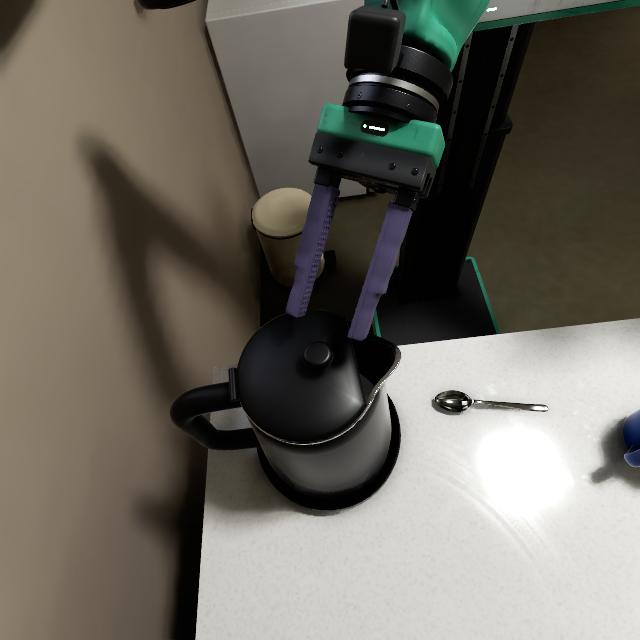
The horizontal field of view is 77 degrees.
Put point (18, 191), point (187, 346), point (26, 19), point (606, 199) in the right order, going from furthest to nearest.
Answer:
point (606, 199), point (187, 346), point (26, 19), point (18, 191)

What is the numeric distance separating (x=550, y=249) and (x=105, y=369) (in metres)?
1.772

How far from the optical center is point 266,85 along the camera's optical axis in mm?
1468

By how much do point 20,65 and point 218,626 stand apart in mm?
682

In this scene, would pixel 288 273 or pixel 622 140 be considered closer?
pixel 288 273

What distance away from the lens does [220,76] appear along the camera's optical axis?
149.7 centimetres

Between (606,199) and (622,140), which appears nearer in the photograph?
(606,199)

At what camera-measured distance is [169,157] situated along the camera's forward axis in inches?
35.59

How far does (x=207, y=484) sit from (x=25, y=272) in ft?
1.069

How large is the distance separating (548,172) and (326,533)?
82.12 inches

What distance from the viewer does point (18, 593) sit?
38.9cm

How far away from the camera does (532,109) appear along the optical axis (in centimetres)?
218.9

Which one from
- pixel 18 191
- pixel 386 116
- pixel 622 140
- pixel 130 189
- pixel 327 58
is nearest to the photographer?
pixel 386 116

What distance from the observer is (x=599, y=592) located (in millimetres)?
407

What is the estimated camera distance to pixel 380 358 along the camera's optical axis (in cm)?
35.4

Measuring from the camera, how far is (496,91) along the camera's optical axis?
2.471 feet

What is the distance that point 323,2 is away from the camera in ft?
4.139

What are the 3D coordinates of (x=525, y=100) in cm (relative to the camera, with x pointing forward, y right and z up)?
(223.4, 115.3, 123.2)

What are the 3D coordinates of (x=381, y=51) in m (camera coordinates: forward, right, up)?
(0.186, 0.029, 0.125)

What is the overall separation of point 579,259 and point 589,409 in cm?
144.5

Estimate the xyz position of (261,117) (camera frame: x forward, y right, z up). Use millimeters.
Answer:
(1573, -231, 800)

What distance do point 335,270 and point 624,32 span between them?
2.481 metres

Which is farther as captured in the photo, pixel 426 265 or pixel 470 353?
pixel 426 265
